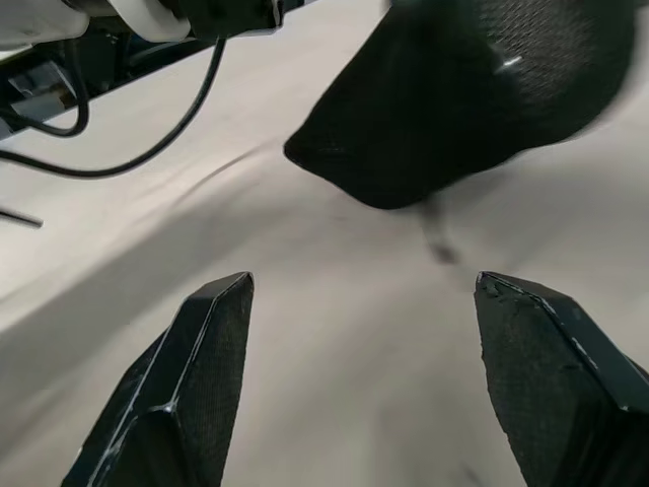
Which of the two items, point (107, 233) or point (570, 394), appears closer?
point (570, 394)

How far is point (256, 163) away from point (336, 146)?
0.12 metres

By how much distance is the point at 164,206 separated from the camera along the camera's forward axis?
11.41 inches

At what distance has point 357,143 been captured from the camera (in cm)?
18.3

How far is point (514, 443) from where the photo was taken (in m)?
0.08

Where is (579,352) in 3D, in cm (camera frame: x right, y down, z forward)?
(4.1, 1.7, 6.3)

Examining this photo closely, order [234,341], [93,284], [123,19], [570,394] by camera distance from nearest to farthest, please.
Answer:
[570,394], [234,341], [123,19], [93,284]

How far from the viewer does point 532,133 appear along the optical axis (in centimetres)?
13.5

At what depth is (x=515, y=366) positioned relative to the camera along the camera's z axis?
78 mm

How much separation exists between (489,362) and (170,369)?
2.71 inches

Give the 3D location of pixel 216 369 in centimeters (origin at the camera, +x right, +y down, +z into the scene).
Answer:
(-1.9, 2.3, 7.3)

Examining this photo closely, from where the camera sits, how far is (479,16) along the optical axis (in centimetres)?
12.4

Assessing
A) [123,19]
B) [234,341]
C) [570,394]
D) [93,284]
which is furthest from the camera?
[93,284]

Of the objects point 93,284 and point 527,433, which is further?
point 93,284

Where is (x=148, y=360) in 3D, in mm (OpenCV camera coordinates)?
(-28, 19, 65)

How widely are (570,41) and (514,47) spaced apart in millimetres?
16

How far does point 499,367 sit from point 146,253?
0.23m

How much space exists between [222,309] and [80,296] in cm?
20.3

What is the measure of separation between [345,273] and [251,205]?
0.324 feet

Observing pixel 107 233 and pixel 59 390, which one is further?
pixel 107 233

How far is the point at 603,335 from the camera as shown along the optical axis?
0.214 feet

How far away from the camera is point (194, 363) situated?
0.208 feet

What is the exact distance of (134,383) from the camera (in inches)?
2.43
